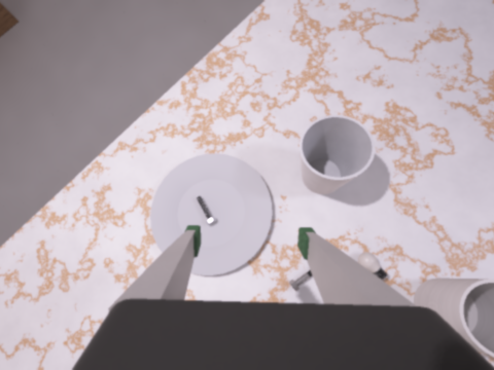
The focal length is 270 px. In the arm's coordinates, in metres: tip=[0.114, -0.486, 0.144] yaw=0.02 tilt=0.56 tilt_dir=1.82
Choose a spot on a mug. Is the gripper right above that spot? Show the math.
Mug: at (490, 317)
Spot straight below the gripper: (262, 257)
Error right in the image ≈ 0.245 m
Error up in the image ≈ -0.060 m
Image right, in the arm's axes = (cos(yaw), sin(yaw)) = (cos(0.02), sin(0.02)) = (1.000, 0.020)
Image up, in the arm's axes = (-sin(yaw), cos(yaw)) = (-0.020, 1.000)
Move = error right × image right + error up × image up = 0.245 × (1.000, 0.020) + (-0.060) × (-0.020, 1.000) = (0.246, -0.055) m
Goal = tip + move = (0.114, -0.486) + (0.246, -0.055) = (0.360, -0.541) m
Distance to move = √(0.246² + (-0.055)²) = 0.252 m
Lined up (within 0.02 m)? 0.252 ≥ 0.02, so no
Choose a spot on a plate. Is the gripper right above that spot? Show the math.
Plate: at (224, 201)
Spot straight below the gripper: (262, 257)
Error right in the image ≈ -0.053 m
Error up in the image ≈ 0.078 m
Image right, in the arm's axes = (cos(yaw), sin(yaw)) = (cos(0.02), sin(0.02)) = (1.000, 0.020)
Image up, in the arm's axes = (-sin(yaw), cos(yaw)) = (-0.020, 1.000)
Move = error right × image right + error up × image up = -0.053 × (1.000, 0.020) + 0.078 × (-0.020, 1.000) = (-0.055, 0.077) m
Goal = tip + move = (0.114, -0.486) + (-0.055, 0.077) = (0.059, -0.409) m
Distance to move = √((-0.055)² + 0.077²) = 0.095 m
Lined up (within 0.02 m)? 0.095 ≥ 0.02, so no
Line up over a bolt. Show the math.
Bolt: at (301, 280)
Spot straight below the gripper: (262, 257)
Error right in the image ≈ 0.049 m
Error up in the image ≈ -0.028 m
Image right, in the arm's axes = (cos(yaw), sin(yaw)) = (cos(0.02), sin(0.02)) = (1.000, 0.020)
Image up, in the arm's axes = (-sin(yaw), cos(yaw)) = (-0.020, 1.000)
Move = error right × image right + error up × image up = 0.049 × (1.000, 0.020) + (-0.028) × (-0.020, 1.000) = (0.050, -0.027) m
Goal = tip + move = (0.114, -0.486) + (0.050, -0.027) = (0.164, -0.513) m
Distance to move = √(0.050² + (-0.027)²) = 0.057 m
Already lined up (within 0.02 m)? 0.057 ≥ 0.02, so no
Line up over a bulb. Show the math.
Bulb: at (372, 264)
Spot straight below the gripper: (262, 257)
Error right in the image ≈ 0.133 m
Error up in the image ≈ -0.008 m
Image right, in the arm's axes = (cos(yaw), sin(yaw)) = (cos(0.02), sin(0.02)) = (1.000, 0.020)
Image up, in the arm's axes = (-sin(yaw), cos(yaw)) = (-0.020, 1.000)
Move = error right × image right + error up × image up = 0.133 × (1.000, 0.020) + (-0.008) × (-0.020, 1.000) = (0.133, -0.005) m
Goal = tip + move = (0.114, -0.486) + (0.133, -0.005) = (0.247, -0.491) m
Distance to move = √(0.133² + (-0.005)²) = 0.133 m
Already lined up (within 0.02 m)? 0.133 ≥ 0.02, so no
